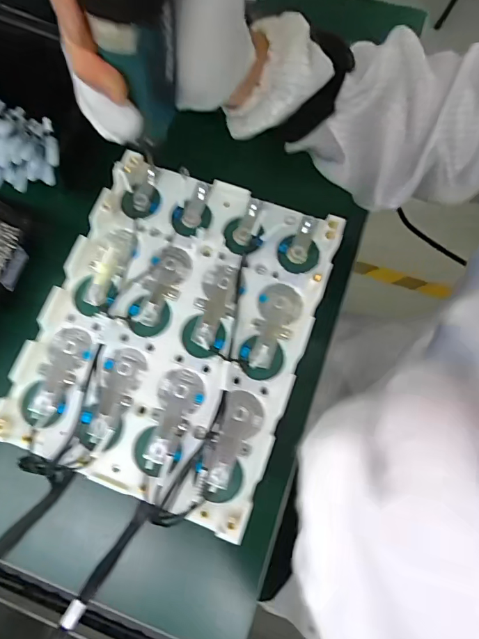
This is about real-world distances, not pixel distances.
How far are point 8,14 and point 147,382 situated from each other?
343 mm

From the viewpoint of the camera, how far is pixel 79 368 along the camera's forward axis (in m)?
0.27

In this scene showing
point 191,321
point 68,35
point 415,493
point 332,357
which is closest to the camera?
point 415,493

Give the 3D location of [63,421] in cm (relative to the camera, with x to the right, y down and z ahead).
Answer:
(-12.1, 7.0, 25.7)

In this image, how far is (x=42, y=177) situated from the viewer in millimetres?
371

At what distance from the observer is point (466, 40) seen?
71.54 inches

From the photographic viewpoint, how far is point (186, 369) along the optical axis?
0.917 ft

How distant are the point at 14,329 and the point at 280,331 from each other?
12.05 inches

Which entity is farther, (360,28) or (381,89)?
(360,28)

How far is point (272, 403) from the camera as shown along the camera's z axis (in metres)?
0.28

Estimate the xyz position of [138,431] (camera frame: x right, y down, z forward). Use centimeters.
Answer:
(-6.9, 7.6, 26.1)

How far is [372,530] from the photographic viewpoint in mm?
90

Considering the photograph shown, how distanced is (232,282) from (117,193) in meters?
0.12

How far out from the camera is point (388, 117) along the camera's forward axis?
1.010 feet

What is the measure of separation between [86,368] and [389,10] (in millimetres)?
646

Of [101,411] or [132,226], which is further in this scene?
[132,226]

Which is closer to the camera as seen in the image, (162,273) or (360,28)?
(162,273)

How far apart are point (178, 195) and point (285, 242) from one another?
0.09 m

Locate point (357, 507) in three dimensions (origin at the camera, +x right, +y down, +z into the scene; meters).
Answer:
(0.025, 0.043, 0.093)

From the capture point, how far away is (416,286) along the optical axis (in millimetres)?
1326

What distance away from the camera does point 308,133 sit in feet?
1.05

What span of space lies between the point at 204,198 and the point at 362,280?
3.609ft

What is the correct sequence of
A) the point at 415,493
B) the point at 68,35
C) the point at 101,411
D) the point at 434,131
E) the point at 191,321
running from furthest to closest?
1. the point at 434,131
2. the point at 191,321
3. the point at 101,411
4. the point at 68,35
5. the point at 415,493
